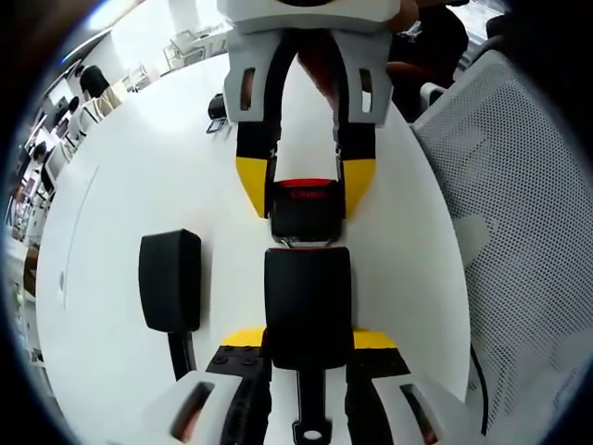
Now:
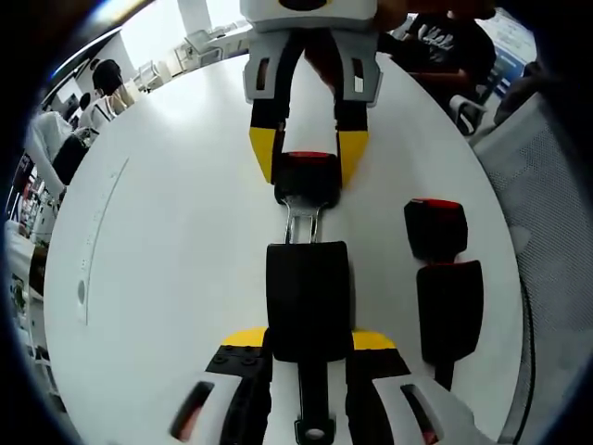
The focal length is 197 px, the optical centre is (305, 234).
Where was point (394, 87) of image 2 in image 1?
hidden
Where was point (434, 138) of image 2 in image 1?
hidden
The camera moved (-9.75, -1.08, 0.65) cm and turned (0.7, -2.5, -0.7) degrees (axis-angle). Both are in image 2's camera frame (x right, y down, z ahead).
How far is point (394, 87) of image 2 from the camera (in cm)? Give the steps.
Same point in image 1: hidden, so can't triangulate
Depth: about 24.6 cm
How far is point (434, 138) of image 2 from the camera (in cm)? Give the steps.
Same point in image 1: hidden, so can't triangulate
Depth: about 19.0 cm
